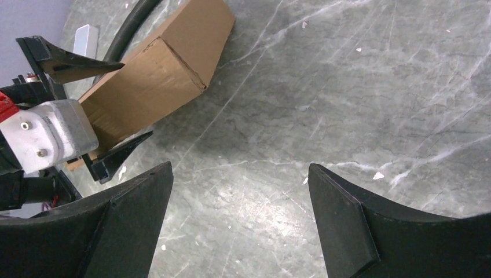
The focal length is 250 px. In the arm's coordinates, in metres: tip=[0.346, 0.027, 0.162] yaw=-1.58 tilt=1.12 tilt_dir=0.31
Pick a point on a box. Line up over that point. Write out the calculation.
Box: at (164, 75)
Where the gripper would land: (321, 173)
Offset right in the image ≈ -0.107 m
Offset up in the image ≈ 0.092 m
Image right, in the arm's axes = (cos(yaw), sin(yaw)) = (cos(-1.58), sin(-1.58)) = (-0.009, -1.000)
Image up, in the arm's axes = (-sin(yaw), cos(yaw)) = (1.000, -0.009)
Move = offset right × image right + offset up × image up = -0.107 × (-0.009, -1.000) + 0.092 × (1.000, -0.009) = (0.093, 0.106) m
Goal = tip + move = (0.346, 0.027) + (0.093, 0.106) = (0.439, 0.133) m
Length of the move = √(0.093² + 0.106²) = 0.141 m
Lined up already (within 0.02 m)? 0.141 ≥ 0.02, so no
